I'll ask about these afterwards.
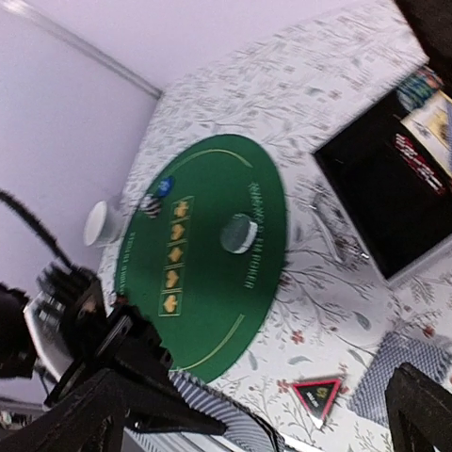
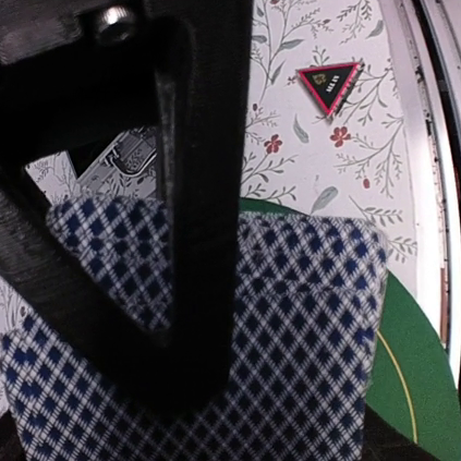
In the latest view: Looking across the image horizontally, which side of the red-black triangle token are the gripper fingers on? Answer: left
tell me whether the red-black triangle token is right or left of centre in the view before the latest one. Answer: right
